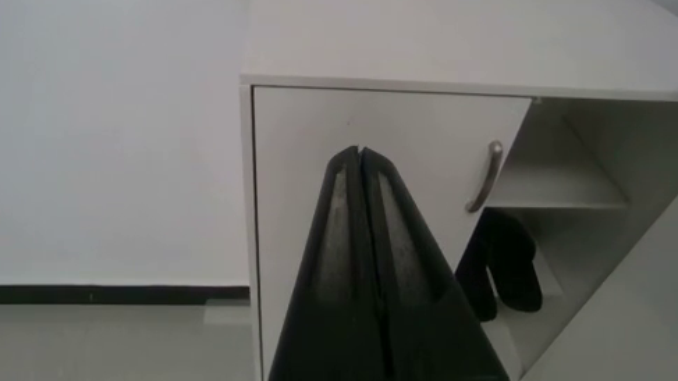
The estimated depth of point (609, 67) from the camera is 41.5 cm.
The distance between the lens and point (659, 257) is 55.6 cm.
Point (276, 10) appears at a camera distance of 43.5 cm.
